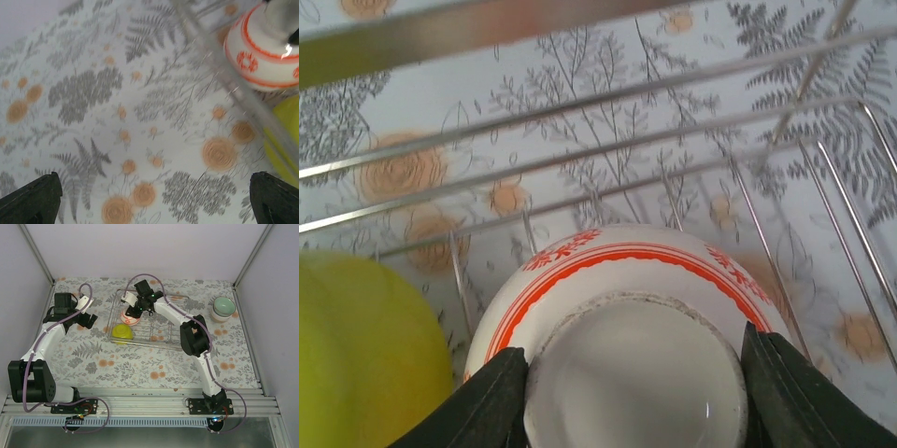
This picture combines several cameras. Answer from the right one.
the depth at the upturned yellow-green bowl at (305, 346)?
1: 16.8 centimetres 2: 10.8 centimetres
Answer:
2
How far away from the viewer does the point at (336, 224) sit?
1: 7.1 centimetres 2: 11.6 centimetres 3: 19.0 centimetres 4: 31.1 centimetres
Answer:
3
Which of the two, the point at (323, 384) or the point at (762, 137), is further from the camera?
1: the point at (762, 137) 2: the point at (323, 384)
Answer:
1
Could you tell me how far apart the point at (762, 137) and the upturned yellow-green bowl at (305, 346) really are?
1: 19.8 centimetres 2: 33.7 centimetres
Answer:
1
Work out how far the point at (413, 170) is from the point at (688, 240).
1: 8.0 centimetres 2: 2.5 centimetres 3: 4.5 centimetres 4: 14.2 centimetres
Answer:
4
